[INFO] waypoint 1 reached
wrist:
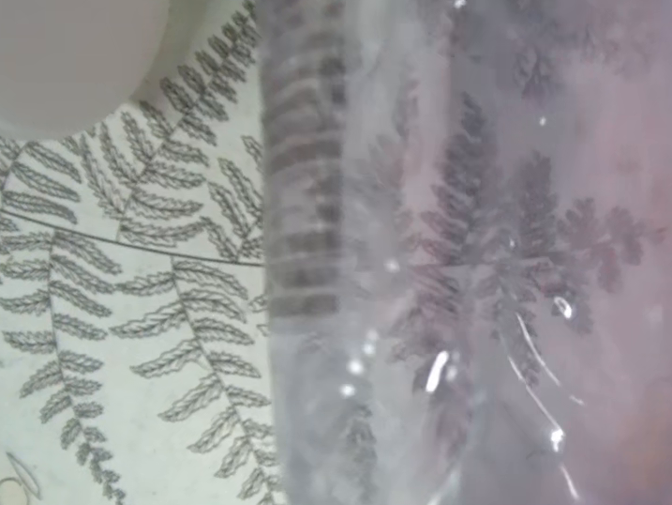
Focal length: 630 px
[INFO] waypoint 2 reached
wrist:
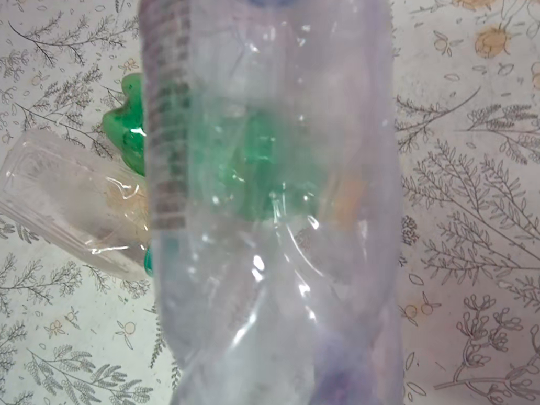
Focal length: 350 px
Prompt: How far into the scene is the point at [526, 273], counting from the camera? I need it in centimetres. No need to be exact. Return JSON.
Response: {"answer_cm": 19}

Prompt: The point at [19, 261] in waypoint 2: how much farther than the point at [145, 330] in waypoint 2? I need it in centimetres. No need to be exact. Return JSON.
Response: {"answer_cm": 5}

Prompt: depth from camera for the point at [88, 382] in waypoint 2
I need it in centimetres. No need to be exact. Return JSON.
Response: {"answer_cm": 25}

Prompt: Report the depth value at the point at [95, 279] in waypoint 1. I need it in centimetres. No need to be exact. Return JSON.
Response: {"answer_cm": 14}

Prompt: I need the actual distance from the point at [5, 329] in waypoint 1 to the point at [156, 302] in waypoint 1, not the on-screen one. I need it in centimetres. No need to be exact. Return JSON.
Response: {"answer_cm": 3}

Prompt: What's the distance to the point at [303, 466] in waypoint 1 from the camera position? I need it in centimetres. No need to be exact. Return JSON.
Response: {"answer_cm": 11}

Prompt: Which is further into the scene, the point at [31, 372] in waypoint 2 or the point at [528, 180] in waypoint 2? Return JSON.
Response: {"answer": "point at [31, 372] in waypoint 2"}

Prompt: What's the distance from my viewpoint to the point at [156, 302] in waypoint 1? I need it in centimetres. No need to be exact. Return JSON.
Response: {"answer_cm": 13}

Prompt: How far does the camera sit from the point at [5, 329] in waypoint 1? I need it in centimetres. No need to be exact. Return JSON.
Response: {"answer_cm": 15}

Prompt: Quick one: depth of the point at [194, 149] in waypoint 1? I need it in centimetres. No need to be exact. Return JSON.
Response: {"answer_cm": 13}

